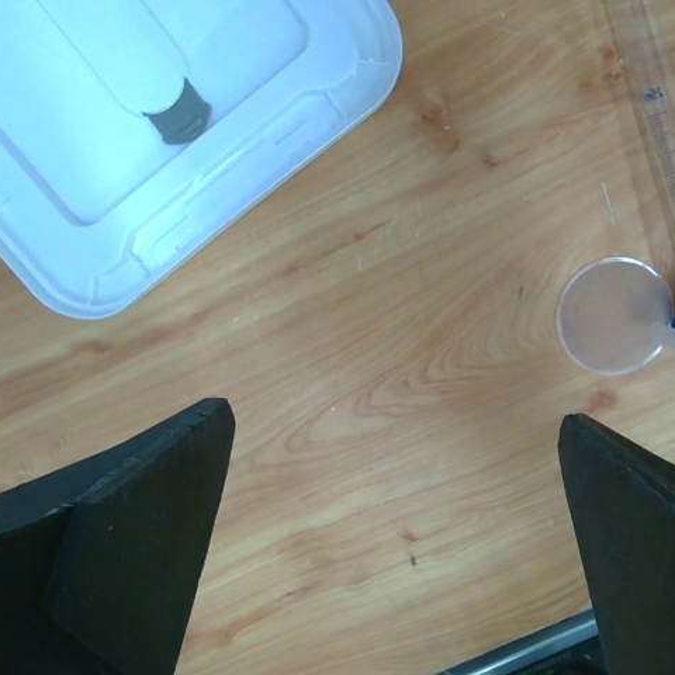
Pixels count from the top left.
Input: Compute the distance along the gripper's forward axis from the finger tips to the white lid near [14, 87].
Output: 7.7 in
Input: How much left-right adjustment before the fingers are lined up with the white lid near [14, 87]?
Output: Left 7.4 in
